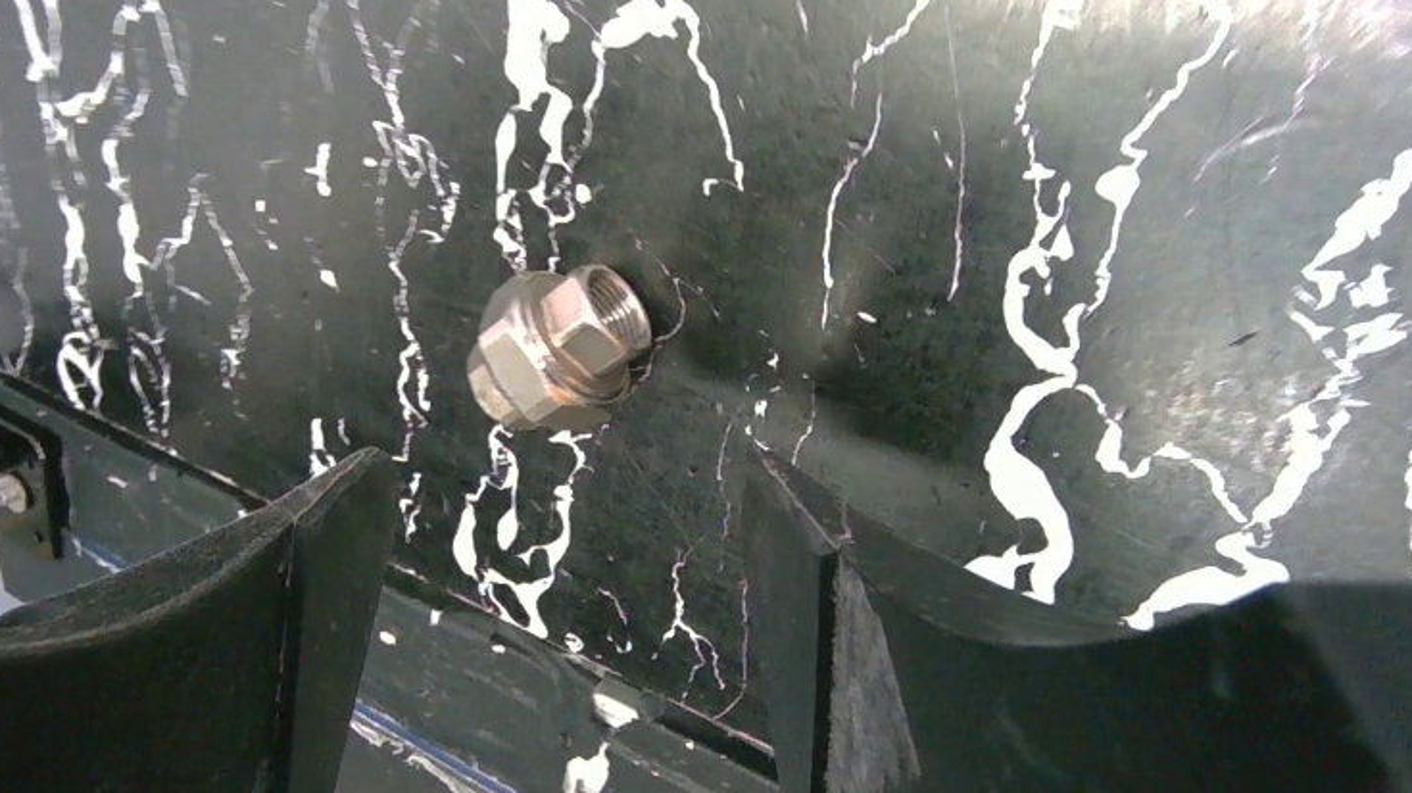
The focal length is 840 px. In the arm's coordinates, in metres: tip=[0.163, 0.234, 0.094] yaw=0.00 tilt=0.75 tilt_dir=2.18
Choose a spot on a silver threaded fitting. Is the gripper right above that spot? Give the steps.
Silver threaded fitting: at (559, 348)
Spot straight below the gripper: (717, 363)
Error right in the picture ≈ -0.027 m
Error up in the picture ≈ 0.009 m
Picture right, in the arm's axes = (cos(yaw), sin(yaw)) = (cos(0.00), sin(0.00)) = (1.000, 0.000)
Picture up, in the arm's axes = (-sin(yaw), cos(yaw)) = (0.000, 1.000)
Move = error right × picture right + error up × picture up = -0.027 × (1.000, 0.000) + 0.009 × (0.000, 1.000) = (-0.027, 0.009) m
Goal = tip + move = (0.163, 0.234) + (-0.027, 0.009) = (0.136, 0.243) m
Distance to move = √((-0.027)² + 0.009²) = 0.028 m
Lined up (within 0.02 m)? 0.028 ≥ 0.02, so no
